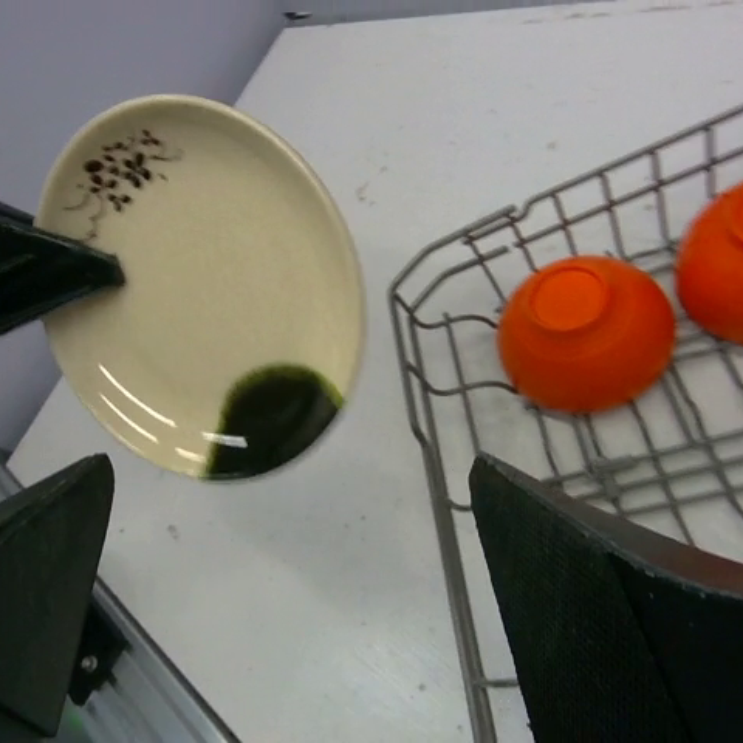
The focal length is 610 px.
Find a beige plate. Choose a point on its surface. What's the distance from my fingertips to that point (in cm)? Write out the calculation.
Where the fingertips would meet: at (286, 454), depth: about 14.9 cm
Beige plate: at (215, 364), depth: about 24.9 cm
Forward = object depth - fingertip depth = 24.9 - 14.9 = 10.0 cm
Right of the fingertips: about -3.0 cm
Down from the fingertips: about -2.5 cm
Total distance = sqrt(forward^2 + right^2 + down^2) = sqrt(10.0^2 + (-3.0)^2 + (-2.5)^2) = 10.7 cm
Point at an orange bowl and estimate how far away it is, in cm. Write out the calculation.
Pixel: (587, 328)
Edges: (585, 257), (585, 412)
Apparent size = 412 - 257 = 155 px
True size: about 9.7 cm
Depth = focal length * true size / apparent size = 610 * 9.7 / 155 = 38.2 cm
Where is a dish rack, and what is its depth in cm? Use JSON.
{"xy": [680, 460], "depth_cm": 36.0}
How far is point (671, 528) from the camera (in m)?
0.35
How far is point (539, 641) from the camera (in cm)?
10.8
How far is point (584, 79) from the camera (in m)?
0.52
